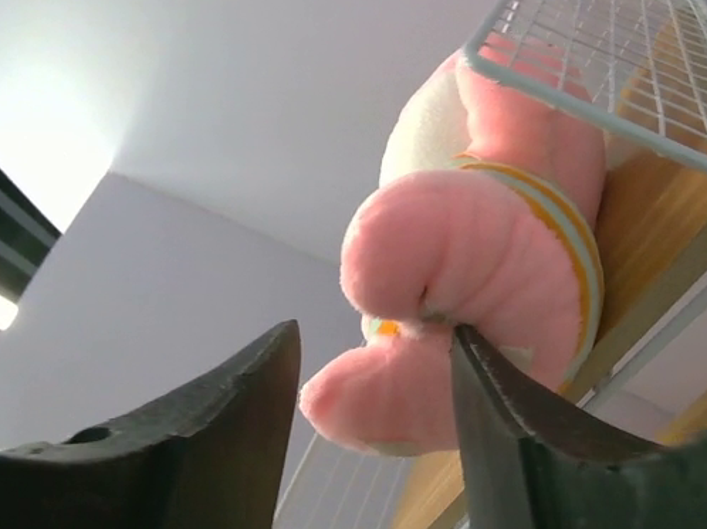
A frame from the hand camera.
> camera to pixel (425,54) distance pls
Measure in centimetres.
From the lens, pixel (425,54) is about 38.7 cm away.
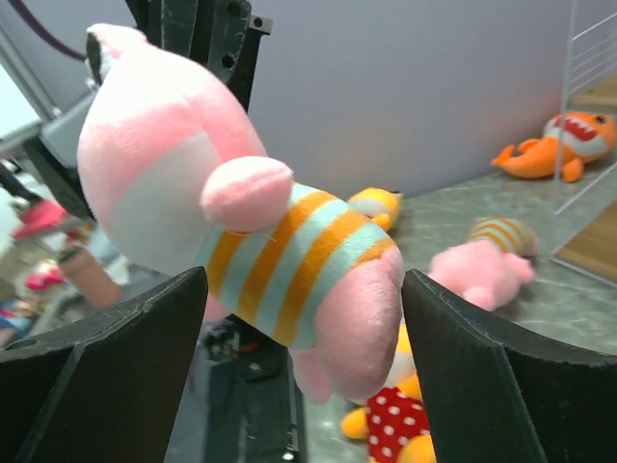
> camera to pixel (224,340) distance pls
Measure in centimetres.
From the lens, pixel (224,340) is about 63.0 cm away.
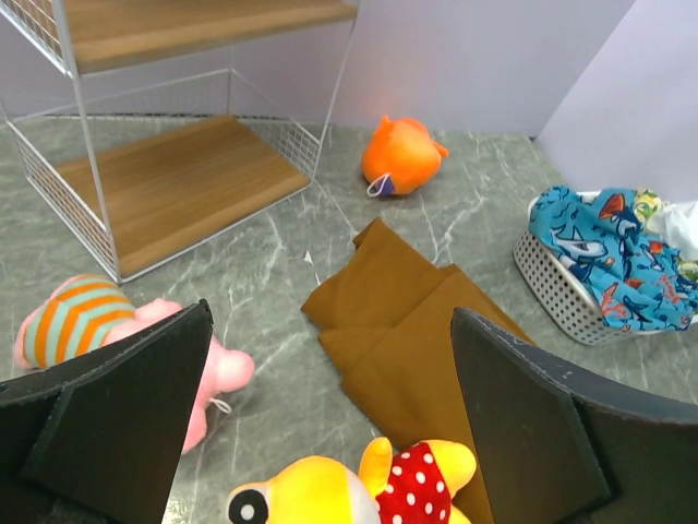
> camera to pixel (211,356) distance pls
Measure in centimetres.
From the lens, pixel (211,356) is about 36.4 cm away.
